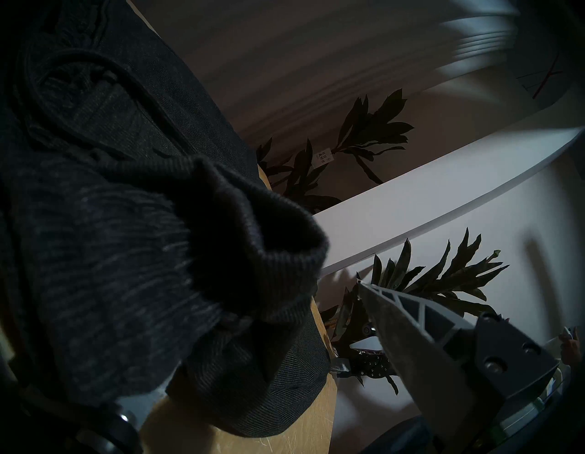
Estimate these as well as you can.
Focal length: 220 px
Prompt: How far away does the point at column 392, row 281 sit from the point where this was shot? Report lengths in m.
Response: Looking through the camera, the point at column 392, row 281 is about 1.067 m away.

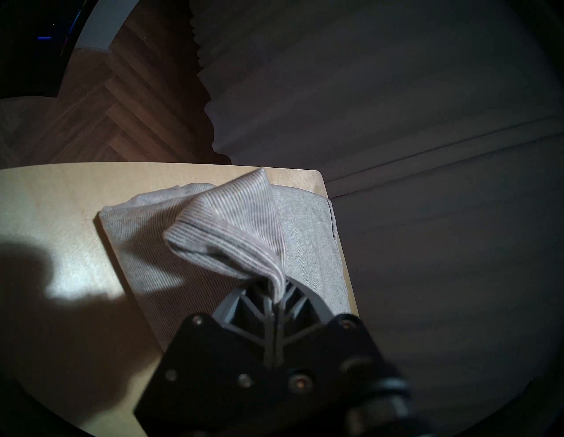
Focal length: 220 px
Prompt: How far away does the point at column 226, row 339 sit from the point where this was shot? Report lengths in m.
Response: Looking through the camera, the point at column 226, row 339 is about 0.068 m away.

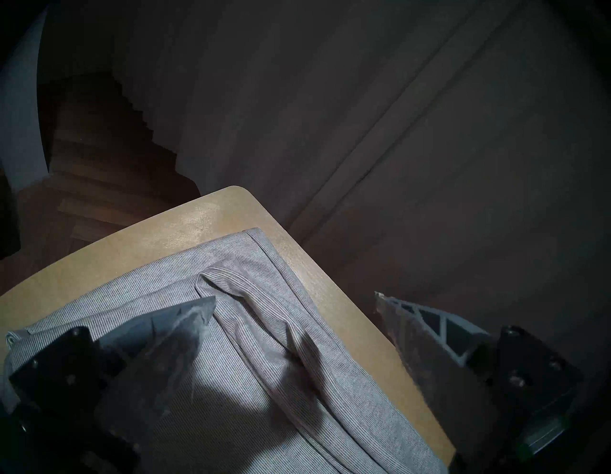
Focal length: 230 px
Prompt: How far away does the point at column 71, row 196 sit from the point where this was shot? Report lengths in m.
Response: Looking through the camera, the point at column 71, row 196 is about 0.835 m away.

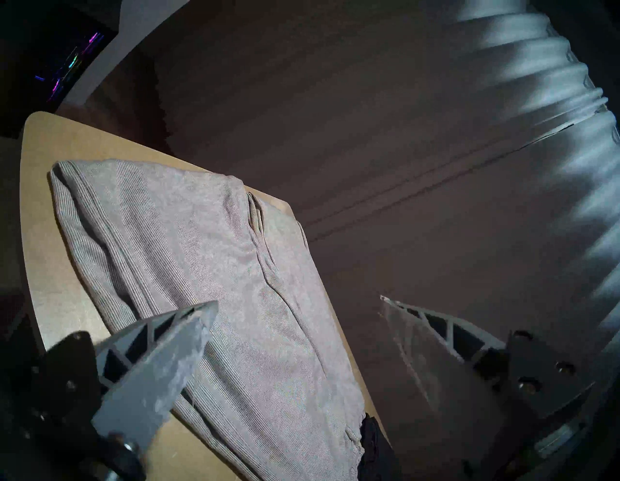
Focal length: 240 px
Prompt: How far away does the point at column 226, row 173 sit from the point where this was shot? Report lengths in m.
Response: Looking through the camera, the point at column 226, row 173 is about 1.309 m away.

